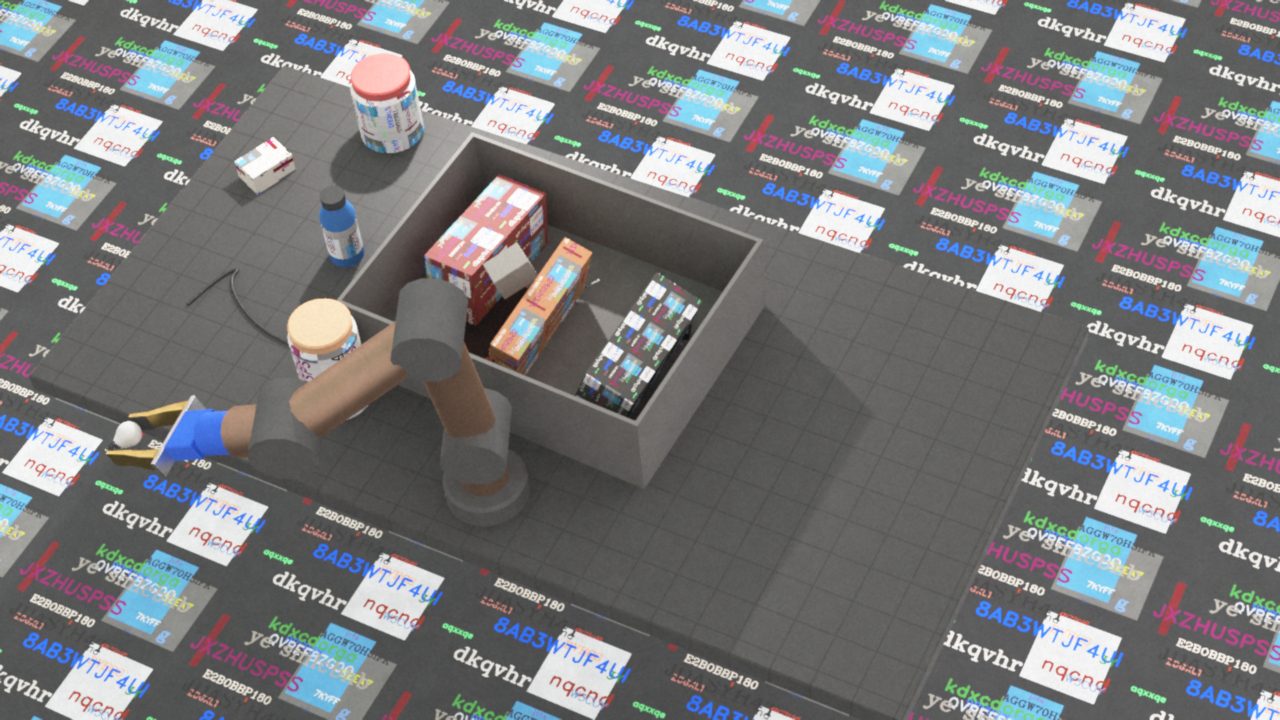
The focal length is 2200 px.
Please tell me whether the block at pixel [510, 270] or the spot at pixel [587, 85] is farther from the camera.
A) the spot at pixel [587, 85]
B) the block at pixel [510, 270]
A) the spot at pixel [587, 85]
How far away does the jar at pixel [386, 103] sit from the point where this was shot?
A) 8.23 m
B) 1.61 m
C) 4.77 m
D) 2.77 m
D) 2.77 m
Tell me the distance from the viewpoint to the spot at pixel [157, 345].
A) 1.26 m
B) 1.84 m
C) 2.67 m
C) 2.67 m
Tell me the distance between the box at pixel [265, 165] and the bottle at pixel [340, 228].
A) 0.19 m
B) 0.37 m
A) 0.19 m
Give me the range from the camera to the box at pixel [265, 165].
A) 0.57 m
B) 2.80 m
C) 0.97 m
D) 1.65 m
B) 2.80 m
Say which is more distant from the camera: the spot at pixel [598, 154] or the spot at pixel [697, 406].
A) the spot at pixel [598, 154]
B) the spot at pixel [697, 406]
A) the spot at pixel [598, 154]
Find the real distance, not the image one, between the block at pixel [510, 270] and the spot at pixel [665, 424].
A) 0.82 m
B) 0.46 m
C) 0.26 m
C) 0.26 m
